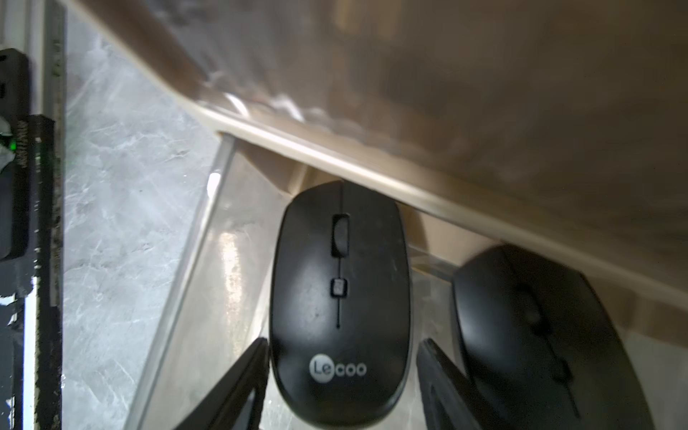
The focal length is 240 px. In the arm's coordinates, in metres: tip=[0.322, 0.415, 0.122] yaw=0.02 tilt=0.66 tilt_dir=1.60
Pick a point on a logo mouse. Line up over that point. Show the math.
Logo mouse: pixel (340, 305)
Where the gripper would land: (344, 351)
Error right in the picture ≈ -0.002 m
Error up in the picture ≈ 0.017 m
Picture right, in the arm's axes = (cos(yaw), sin(yaw)) = (cos(0.02), sin(0.02)) = (1.000, 0.020)
Picture up, in the arm's axes = (-sin(yaw), cos(yaw)) = (-0.020, 1.000)
Move = error right × picture right + error up × picture up = -0.002 × (1.000, 0.020) + 0.017 × (-0.020, 1.000) = (-0.002, 0.017) m
Target = tip + move = (0.322, 0.415) + (-0.002, 0.017) = (0.320, 0.432) m
Length of the move = √((-0.002)² + 0.017²) = 0.017 m
Lined up already (within 0.02 m)? 0.017 < 0.02, so yes
